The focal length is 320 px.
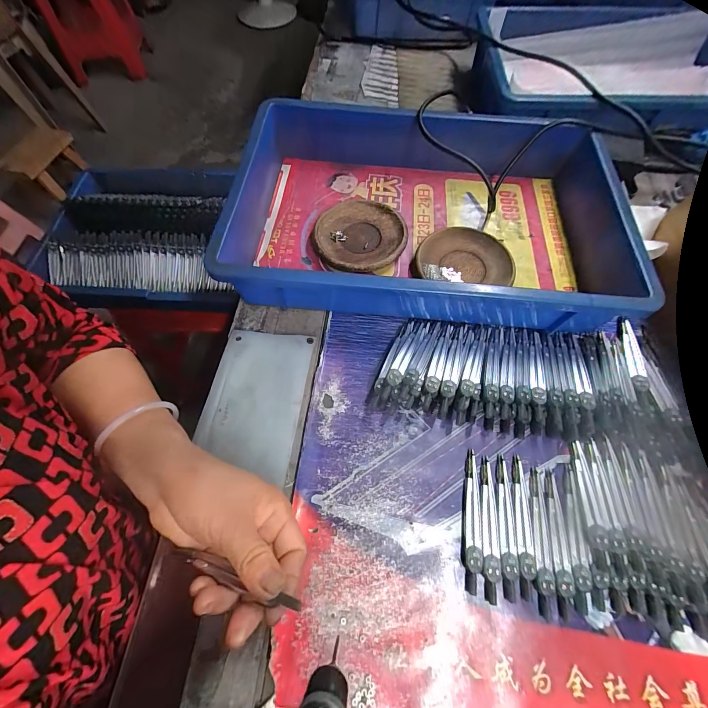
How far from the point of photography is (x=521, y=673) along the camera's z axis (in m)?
0.243

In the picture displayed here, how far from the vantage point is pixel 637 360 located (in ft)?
1.106

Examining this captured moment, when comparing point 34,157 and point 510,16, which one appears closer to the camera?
point 510,16

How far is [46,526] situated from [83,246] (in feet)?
1.732

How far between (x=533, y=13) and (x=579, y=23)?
91 millimetres

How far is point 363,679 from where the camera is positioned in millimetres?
240

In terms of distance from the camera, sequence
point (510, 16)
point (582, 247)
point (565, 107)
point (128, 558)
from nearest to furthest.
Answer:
point (128, 558) < point (582, 247) < point (565, 107) < point (510, 16)

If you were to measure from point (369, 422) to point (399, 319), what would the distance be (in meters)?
0.124

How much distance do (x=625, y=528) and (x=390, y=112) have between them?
508mm

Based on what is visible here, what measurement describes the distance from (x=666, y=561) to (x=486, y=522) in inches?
5.61

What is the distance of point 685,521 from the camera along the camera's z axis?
10.91 inches

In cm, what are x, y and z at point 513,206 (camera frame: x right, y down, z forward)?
(22.1, -20.4, 44.1)

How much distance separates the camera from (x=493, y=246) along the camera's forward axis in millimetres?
396

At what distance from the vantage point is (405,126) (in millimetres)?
416

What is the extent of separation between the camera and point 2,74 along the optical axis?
3.527 feet

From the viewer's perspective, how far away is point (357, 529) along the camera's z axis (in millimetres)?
281

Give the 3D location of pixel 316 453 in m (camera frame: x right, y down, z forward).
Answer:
(-0.036, 0.095, 0.306)

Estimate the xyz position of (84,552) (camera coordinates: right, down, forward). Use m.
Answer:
(-0.166, 0.122, 0.195)

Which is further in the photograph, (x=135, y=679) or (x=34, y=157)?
(x=34, y=157)

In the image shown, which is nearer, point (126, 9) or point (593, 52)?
point (593, 52)

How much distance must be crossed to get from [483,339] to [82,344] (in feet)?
1.281

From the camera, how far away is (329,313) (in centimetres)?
36.3

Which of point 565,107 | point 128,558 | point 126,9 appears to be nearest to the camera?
point 128,558
